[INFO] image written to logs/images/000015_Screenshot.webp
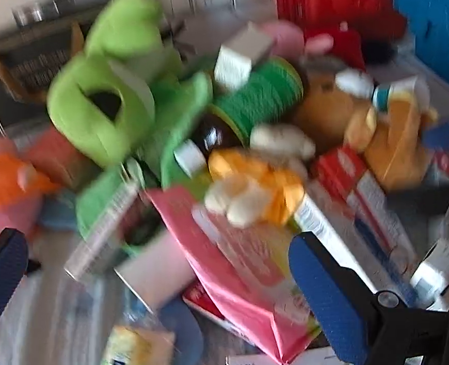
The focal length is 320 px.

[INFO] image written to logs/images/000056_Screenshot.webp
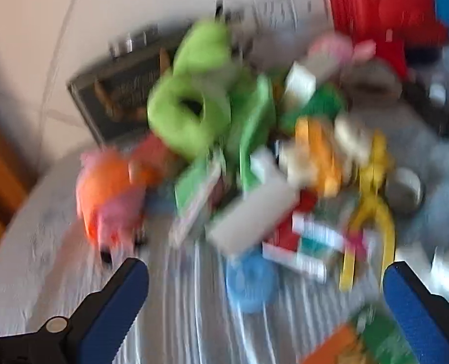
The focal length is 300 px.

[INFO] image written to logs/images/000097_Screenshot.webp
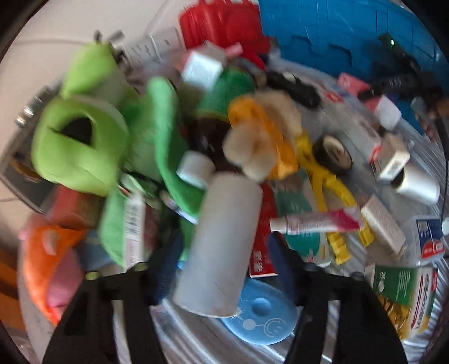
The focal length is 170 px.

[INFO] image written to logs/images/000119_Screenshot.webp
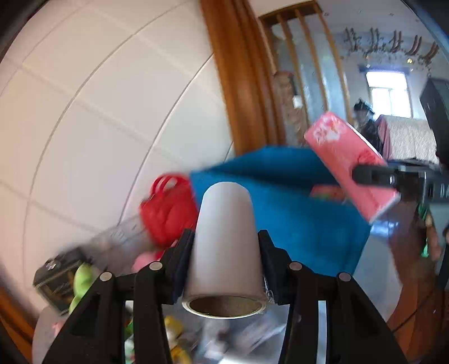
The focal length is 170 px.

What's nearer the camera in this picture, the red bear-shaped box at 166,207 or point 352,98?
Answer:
the red bear-shaped box at 166,207
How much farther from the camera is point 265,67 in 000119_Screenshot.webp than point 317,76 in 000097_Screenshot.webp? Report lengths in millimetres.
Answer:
604 mm
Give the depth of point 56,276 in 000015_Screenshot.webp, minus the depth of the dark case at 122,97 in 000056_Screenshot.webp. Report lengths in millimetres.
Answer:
-278 mm
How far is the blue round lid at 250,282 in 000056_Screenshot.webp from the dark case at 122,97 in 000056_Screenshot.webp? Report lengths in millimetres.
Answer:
440 mm
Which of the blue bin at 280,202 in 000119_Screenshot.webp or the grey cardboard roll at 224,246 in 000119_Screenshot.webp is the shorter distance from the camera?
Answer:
the grey cardboard roll
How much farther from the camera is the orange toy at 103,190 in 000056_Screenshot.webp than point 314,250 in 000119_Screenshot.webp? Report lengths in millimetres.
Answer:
94 mm
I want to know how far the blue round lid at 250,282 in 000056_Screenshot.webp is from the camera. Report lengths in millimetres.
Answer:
283 mm
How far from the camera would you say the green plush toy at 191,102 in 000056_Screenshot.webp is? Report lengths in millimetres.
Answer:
359 mm
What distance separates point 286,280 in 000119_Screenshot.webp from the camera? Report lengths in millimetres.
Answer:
72 mm
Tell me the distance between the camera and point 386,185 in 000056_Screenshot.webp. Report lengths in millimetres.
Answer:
295 mm
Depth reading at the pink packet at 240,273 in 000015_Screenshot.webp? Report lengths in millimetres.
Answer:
212 mm
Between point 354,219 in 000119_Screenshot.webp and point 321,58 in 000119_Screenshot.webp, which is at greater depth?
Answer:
point 321,58 in 000119_Screenshot.webp
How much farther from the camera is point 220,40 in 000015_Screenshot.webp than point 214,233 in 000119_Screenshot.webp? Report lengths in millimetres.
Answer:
506 mm
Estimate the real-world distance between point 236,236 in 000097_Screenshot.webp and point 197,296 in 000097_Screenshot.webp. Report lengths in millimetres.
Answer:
48 mm
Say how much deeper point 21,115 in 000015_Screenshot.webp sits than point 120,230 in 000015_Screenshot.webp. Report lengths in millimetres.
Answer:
173 mm
